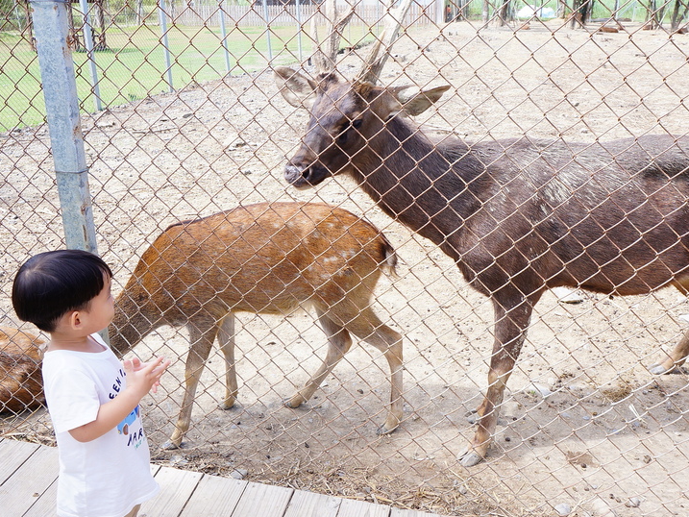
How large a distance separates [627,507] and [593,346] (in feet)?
5.57

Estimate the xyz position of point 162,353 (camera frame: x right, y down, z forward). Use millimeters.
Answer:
(-1397, 727, 4978)

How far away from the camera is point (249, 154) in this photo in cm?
978

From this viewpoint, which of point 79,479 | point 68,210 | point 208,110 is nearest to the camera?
point 79,479

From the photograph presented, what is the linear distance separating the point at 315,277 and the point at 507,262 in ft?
3.82

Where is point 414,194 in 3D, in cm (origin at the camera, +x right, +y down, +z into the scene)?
(42, -38, 385)

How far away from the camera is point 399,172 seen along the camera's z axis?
386cm

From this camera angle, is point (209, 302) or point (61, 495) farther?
point (209, 302)

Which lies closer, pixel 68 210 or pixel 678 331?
pixel 68 210

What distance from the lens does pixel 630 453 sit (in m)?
3.88

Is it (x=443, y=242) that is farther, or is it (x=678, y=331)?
(x=678, y=331)

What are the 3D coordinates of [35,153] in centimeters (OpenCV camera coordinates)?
(-507, -173, 1057)

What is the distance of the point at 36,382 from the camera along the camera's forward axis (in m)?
4.19

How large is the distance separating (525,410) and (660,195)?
162 centimetres

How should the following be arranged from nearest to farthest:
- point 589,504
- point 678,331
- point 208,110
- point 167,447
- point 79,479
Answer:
point 79,479 < point 589,504 < point 167,447 < point 678,331 < point 208,110

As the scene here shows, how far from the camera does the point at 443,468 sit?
3780 mm

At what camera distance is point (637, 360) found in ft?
15.9

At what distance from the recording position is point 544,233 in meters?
3.81

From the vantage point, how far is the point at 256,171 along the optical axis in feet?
29.2

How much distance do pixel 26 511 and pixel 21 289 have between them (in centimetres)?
141

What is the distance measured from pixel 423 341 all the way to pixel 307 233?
5.45 ft

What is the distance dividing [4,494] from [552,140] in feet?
11.7

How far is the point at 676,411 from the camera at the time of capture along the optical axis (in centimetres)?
425
